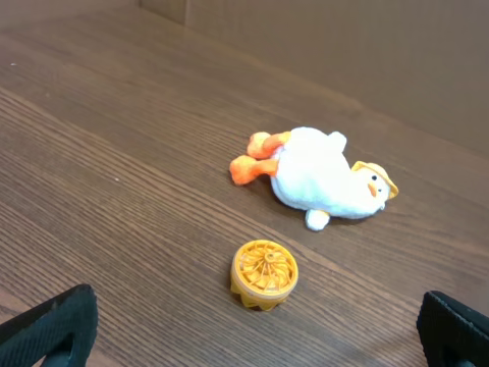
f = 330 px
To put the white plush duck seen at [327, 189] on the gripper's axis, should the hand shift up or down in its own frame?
down

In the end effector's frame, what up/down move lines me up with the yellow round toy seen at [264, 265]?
9.3 cm down

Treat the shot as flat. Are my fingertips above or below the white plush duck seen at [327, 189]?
below

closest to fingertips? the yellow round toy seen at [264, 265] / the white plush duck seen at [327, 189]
the yellow round toy

